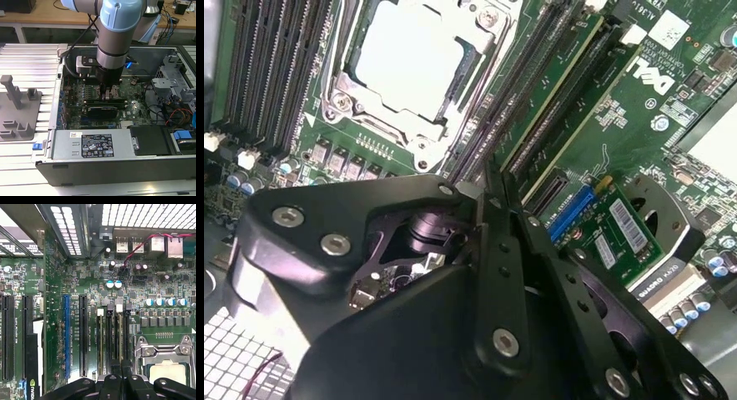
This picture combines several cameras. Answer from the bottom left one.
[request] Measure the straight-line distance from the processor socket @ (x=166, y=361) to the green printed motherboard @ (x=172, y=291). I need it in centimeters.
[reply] 8.3cm
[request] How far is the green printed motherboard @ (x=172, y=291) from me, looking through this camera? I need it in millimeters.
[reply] 190mm
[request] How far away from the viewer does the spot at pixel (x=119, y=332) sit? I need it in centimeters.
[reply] 18.5cm
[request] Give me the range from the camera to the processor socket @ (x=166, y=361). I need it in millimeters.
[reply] 181mm
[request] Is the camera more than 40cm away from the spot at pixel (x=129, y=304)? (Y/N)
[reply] N
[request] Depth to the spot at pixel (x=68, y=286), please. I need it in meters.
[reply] 0.189m
